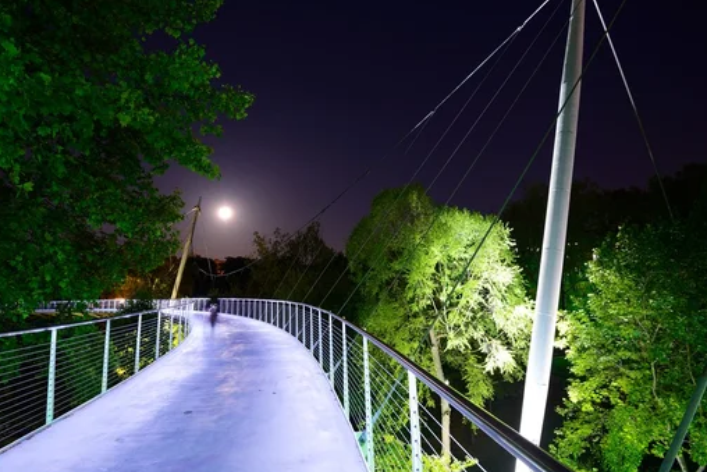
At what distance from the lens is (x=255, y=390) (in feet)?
22.5

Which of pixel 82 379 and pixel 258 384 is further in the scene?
pixel 82 379

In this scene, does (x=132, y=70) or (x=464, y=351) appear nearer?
(x=132, y=70)

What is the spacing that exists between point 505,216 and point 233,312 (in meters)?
30.5

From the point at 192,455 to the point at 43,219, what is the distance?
561cm

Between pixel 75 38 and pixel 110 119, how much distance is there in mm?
1523

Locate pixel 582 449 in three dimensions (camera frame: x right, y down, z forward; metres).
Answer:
(8.64, 8.04, 17.73)

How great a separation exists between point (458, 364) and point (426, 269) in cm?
616

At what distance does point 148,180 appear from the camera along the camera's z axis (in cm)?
938

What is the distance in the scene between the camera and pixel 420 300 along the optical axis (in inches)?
937

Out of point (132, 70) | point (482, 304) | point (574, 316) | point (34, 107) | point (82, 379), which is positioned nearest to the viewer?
point (34, 107)

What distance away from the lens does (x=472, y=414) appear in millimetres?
1970

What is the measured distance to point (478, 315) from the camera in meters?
22.9

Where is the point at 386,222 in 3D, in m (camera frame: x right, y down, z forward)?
(1.88, -0.82, 26.42)

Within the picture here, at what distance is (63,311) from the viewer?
9516 millimetres

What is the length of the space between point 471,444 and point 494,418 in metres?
29.1

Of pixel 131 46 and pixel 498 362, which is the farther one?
pixel 498 362

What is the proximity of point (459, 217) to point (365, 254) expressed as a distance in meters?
6.77

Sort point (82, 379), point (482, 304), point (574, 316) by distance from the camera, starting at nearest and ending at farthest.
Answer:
1. point (82, 379)
2. point (574, 316)
3. point (482, 304)

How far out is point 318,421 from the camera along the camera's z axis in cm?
528

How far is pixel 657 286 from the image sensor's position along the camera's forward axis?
16073 millimetres

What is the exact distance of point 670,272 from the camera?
16.0 meters

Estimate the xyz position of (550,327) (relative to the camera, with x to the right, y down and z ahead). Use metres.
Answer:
(3.24, 1.51, 7.65)
